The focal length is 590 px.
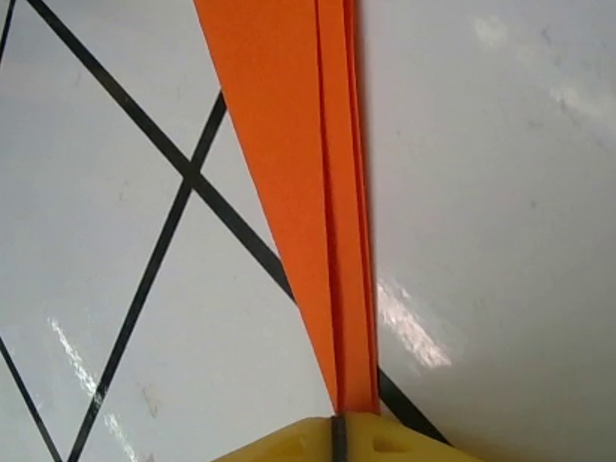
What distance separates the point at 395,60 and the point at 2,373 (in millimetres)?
169

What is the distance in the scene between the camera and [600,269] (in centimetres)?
7.0

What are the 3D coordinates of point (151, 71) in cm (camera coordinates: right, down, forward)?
(-3.4, -3.5, 13.0)

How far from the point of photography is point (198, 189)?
121 mm

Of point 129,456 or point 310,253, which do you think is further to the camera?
point 129,456

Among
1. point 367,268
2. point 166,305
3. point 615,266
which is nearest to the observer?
point 615,266

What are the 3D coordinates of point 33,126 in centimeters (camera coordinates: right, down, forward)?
(-7.8, -3.0, 17.0)

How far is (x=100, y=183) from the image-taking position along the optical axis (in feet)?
0.48

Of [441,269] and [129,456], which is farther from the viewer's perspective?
[129,456]

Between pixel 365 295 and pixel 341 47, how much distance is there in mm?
38

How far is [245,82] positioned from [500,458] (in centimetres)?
7.3

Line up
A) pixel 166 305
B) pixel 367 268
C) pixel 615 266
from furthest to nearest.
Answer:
pixel 166 305 → pixel 367 268 → pixel 615 266

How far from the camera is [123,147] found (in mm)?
139

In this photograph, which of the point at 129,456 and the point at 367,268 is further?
the point at 129,456

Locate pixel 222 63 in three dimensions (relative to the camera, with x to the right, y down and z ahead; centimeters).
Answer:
(-1.6, -3.1, 11.1)

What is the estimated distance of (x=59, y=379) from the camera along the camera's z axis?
0.17 m

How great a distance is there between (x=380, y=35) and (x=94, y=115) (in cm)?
8.5

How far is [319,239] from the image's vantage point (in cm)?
9.0

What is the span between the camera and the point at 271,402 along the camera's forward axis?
109mm

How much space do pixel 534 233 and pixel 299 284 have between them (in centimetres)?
3.8

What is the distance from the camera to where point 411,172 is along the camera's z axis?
87 mm

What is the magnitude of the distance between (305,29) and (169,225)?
2.14 inches

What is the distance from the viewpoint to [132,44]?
135mm
